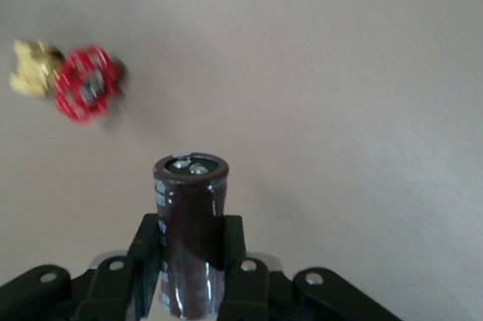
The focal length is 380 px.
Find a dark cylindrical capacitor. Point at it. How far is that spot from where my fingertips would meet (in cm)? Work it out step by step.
Where the fingertips would meet: at (191, 250), depth ≈ 16.4 cm
Dark cylindrical capacitor: at (189, 180), depth ≈ 14.1 cm
Ahead = object depth - fingertip depth = 14.1 - 16.4 = -2.3 cm
Right of the fingertips ≈ 0.1 cm
Down from the fingertips ≈ -3.5 cm
Total distance = sqrt(ahead^2 + right^2 + down^2) = sqrt((-2.3)^2 + 0.1^2 + (-3.5)^2) = 4.2 cm
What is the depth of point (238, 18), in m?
0.261
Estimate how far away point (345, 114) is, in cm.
26.3
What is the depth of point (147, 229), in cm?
14.7
